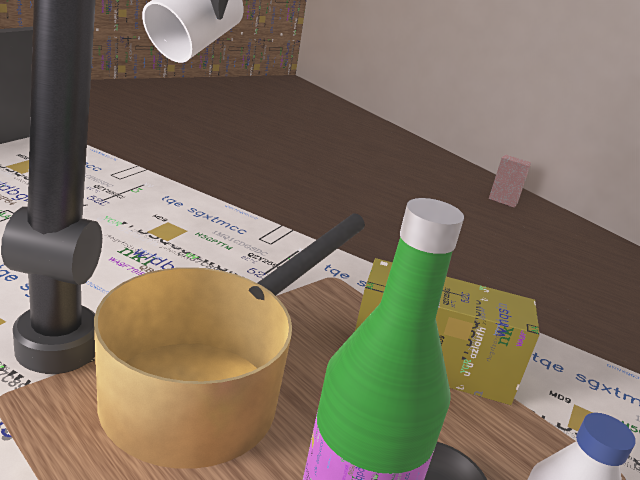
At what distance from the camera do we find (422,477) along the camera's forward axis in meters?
0.386

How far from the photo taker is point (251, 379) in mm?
505

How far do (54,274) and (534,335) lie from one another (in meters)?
0.456

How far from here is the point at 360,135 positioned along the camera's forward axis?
10.975 feet

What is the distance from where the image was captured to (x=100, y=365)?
0.518 m

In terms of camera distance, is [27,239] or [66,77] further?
[27,239]

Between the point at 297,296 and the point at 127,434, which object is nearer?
the point at 127,434

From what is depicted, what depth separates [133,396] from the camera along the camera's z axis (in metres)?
0.497

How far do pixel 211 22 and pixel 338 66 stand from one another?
3256mm

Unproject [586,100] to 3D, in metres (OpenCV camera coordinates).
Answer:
(1.148, -0.601, 2.718)

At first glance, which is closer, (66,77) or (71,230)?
(66,77)

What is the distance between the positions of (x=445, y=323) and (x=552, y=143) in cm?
247.8

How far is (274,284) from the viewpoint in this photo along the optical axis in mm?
625

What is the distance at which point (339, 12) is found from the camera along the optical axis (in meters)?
3.828

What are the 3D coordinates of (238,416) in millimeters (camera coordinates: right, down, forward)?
(-67, 145, 519)

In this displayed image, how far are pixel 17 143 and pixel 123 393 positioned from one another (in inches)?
28.12

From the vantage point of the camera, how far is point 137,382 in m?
0.488

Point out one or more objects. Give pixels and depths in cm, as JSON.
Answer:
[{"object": "mug", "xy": [194, 22], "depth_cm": 75.7}]
